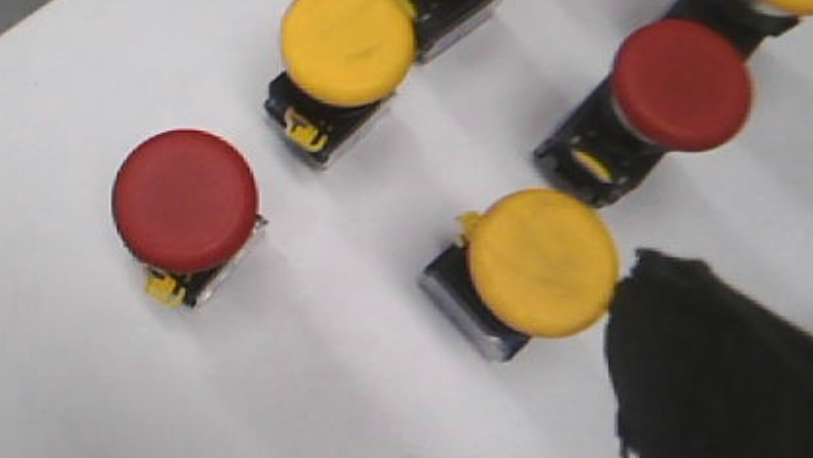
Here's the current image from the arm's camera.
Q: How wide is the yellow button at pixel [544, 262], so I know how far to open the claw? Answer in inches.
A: 1.5 inches.
